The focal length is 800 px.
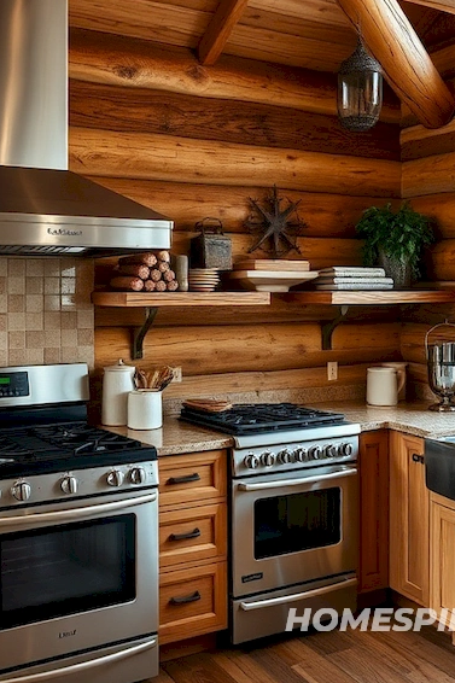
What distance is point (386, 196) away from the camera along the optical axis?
4589 millimetres

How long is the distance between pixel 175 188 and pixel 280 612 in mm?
2042

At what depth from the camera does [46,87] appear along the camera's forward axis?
317 cm

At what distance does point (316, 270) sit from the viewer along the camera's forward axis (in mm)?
4236

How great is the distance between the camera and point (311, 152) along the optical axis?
4.34 metres

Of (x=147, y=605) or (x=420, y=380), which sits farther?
(x=420, y=380)

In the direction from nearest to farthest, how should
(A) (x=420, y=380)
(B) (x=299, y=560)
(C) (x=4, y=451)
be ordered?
1. (C) (x=4, y=451)
2. (B) (x=299, y=560)
3. (A) (x=420, y=380)

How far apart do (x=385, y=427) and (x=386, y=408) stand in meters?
0.42

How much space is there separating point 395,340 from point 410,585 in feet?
4.96

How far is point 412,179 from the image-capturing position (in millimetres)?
4541

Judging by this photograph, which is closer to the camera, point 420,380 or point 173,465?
point 173,465

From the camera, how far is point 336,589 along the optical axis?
3702mm

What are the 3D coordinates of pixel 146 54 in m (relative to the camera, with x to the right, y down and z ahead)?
(-0.38, -1.36, 3.81)

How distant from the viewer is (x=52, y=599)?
2.95 meters

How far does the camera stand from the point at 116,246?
3052mm

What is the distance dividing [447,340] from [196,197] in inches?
61.6

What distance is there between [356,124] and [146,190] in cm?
107

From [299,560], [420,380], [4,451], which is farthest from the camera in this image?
[420,380]

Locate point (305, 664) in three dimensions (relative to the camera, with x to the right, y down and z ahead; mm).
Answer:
(325, 1339, 3332)

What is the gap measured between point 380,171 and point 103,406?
82.5 inches

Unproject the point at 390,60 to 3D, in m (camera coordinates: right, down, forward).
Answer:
(0.79, -1.36, 3.93)

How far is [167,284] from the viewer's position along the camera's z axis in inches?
143
